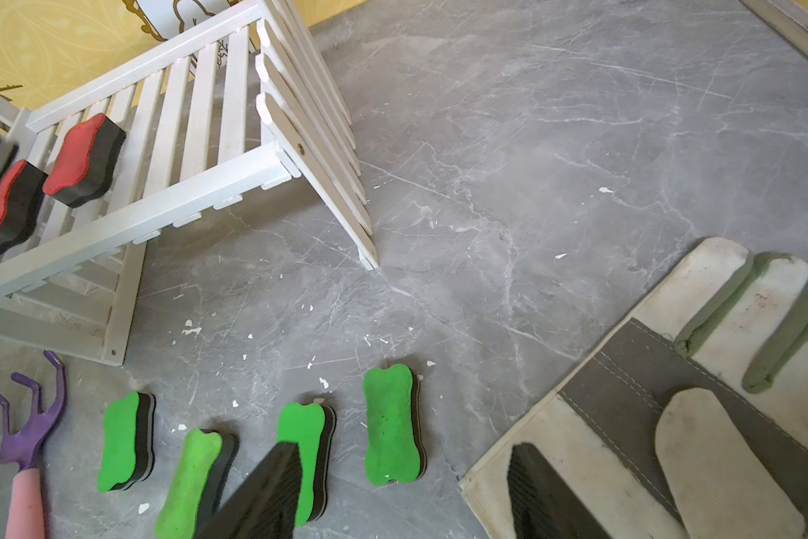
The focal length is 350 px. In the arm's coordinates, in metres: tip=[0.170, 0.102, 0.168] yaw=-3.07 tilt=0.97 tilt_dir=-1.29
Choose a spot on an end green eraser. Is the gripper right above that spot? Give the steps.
End green eraser: pixel (126, 466)
Where the gripper would land: (470, 460)
Error right in the picture ≈ -0.280 m
Error up in the picture ≈ -0.007 m
Picture right, in the arm's axes = (cos(yaw), sin(yaw)) = (cos(-3.07), sin(-3.07)) = (-0.997, -0.072)
Picture up, in the arm's axes = (-sin(yaw), cos(yaw)) = (0.072, -0.997)
Move = error right · picture right + error up · picture up = -0.280 · (-0.997, -0.072) + (-0.007) · (0.072, -0.997) = (0.279, 0.027) m
Goal = tip + move = (0.170, 0.102) + (0.279, 0.027) = (0.449, 0.129) m
Length of the move = √(0.279² + 0.027²) = 0.280 m
Lined up (within 0.02 m)? 0.280 ≥ 0.02, so no
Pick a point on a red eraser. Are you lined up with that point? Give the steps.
Red eraser: pixel (80, 177)
Where the gripper would land: (470, 460)
Error right in the picture ≈ -0.240 m
Error up in the picture ≈ 0.162 m
Picture right, in the arm's axes = (cos(yaw), sin(yaw)) = (cos(-3.07), sin(-3.07)) = (-0.997, -0.072)
Picture up, in the arm's axes = (-sin(yaw), cos(yaw)) = (0.072, -0.997)
Move = error right · picture right + error up · picture up = -0.240 · (-0.997, -0.072) + 0.162 · (0.072, -0.997) = (0.251, -0.144) m
Goal = tip + move = (0.170, 0.102) + (0.251, -0.144) = (0.421, -0.042) m
Length of the move = √(0.251² + (-0.144)²) = 0.289 m
Lined up (within 0.02 m)? 0.289 ≥ 0.02, so no
